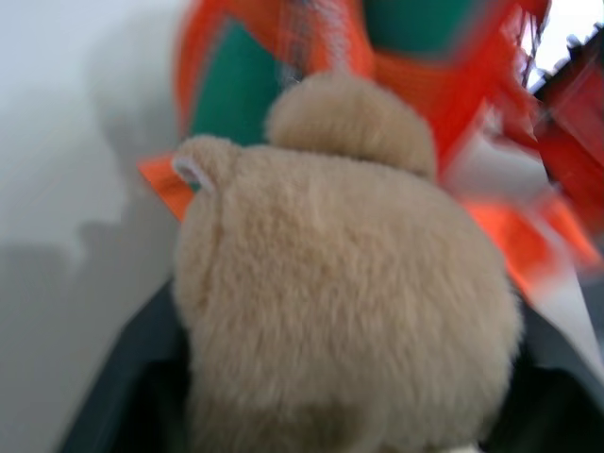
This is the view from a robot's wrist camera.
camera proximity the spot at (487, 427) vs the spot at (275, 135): The spot at (487, 427).
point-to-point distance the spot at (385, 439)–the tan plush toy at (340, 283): 2.6 centimeters.
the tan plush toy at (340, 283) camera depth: 5.6 centimeters.
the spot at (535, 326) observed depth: 6.8 centimeters.
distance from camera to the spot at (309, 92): 8.3 centimeters.
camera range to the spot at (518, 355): 6.3 centimeters.
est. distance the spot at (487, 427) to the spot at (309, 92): 7.4 centimeters.
